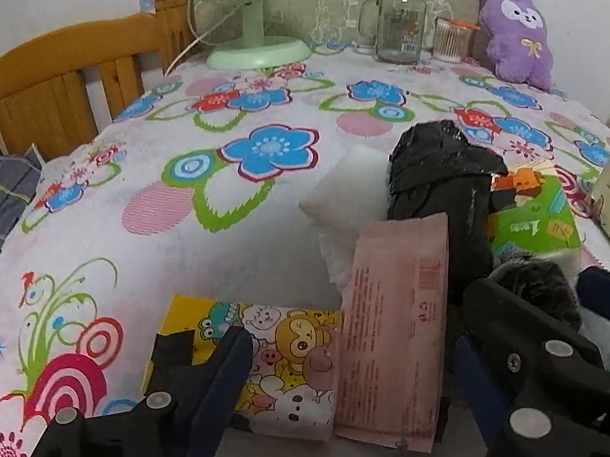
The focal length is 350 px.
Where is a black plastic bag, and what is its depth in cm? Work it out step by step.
Location: (438, 172)
Opposite edges: (390, 201), (487, 216)
Size in pixels = √((487 - 390)² + (216 - 201)²) = 98 px
True size ≈ 4.5 cm
Distance from the camera = focal length · true size / size in pixels = 350 · 4.5 / 98 = 16.1 cm
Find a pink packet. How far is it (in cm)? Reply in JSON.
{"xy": [395, 296], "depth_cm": 13.3}
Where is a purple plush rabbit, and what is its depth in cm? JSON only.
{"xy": [520, 55], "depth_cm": 47.8}
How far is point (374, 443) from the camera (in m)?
0.11
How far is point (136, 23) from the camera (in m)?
0.48
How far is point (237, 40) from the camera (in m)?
0.51
